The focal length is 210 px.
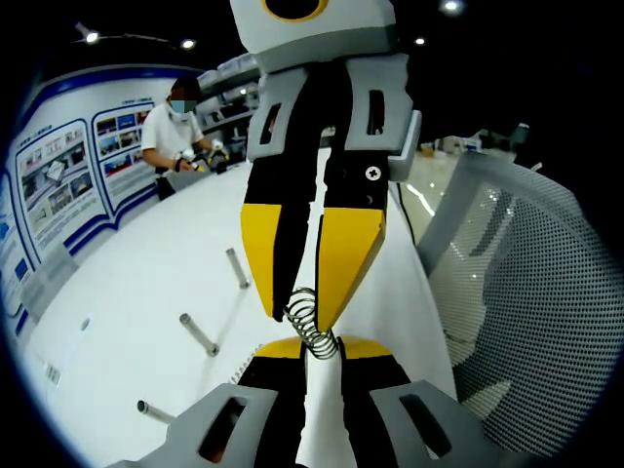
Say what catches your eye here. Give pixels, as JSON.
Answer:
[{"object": "spring", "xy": [309, 327]}, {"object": "mesh chair", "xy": [526, 292]}]

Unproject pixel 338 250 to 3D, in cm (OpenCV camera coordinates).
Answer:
(0.7, 0.3, 6.7)

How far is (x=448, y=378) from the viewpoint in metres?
0.121

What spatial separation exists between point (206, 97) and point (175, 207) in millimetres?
2474

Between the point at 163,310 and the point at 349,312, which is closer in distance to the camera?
the point at 349,312

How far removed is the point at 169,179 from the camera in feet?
3.466

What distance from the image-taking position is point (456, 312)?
7.67 inches

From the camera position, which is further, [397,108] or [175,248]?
[175,248]

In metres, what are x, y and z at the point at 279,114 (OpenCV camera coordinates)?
(-0.018, -0.059, 0.084)

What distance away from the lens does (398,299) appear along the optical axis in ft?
0.696

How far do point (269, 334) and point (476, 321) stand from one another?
0.225 metres

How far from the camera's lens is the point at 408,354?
0.154 metres

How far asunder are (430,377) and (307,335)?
0.425 feet

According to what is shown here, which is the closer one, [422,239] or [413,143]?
[413,143]

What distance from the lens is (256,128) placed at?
88mm

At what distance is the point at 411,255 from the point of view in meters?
0.274

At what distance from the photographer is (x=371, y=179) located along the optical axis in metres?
0.066

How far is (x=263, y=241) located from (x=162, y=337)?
24.7 centimetres
